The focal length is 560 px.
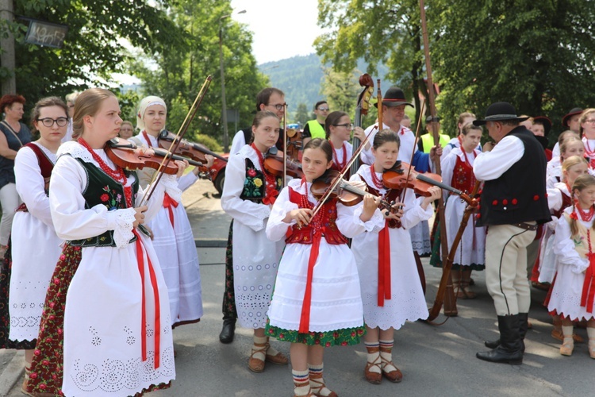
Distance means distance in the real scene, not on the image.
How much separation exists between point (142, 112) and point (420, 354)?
9.87ft

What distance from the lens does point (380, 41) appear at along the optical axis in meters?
25.0

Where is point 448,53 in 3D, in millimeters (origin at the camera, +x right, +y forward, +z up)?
(3995, 14812, 3827)

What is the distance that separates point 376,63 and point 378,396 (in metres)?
23.5

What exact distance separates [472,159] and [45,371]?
15.5ft

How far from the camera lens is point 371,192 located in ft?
13.9

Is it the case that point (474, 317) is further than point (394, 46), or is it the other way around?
point (394, 46)

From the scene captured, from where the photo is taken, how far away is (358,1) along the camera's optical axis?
2512cm

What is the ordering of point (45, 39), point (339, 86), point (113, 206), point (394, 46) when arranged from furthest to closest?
1. point (339, 86)
2. point (394, 46)
3. point (45, 39)
4. point (113, 206)

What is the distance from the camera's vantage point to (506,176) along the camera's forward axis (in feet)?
14.3

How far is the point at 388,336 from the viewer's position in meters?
4.14

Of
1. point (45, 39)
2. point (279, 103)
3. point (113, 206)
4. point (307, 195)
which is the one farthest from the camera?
point (45, 39)

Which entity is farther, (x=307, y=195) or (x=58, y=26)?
(x=58, y=26)

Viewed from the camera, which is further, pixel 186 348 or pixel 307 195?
pixel 186 348

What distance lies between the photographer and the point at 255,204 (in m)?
4.21

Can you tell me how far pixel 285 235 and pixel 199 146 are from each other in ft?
4.17

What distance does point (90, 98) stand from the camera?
9.57 ft

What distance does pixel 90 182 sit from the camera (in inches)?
111

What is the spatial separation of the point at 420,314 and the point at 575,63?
11.0 m

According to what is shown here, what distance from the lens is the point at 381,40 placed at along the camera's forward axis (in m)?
25.0

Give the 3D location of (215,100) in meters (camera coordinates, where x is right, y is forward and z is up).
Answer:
(-6.40, 43.66, 7.63)

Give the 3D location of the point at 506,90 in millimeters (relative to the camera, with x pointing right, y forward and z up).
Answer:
(5077, 13609, 2630)

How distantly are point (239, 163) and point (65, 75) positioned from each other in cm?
880
